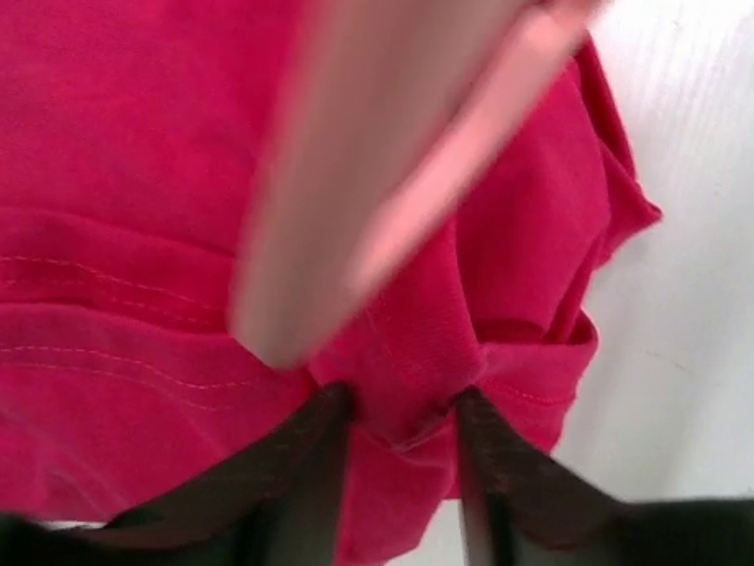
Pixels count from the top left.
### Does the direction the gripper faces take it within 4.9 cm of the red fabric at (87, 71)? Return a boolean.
False

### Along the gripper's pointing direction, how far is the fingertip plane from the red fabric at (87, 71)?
1.9 in

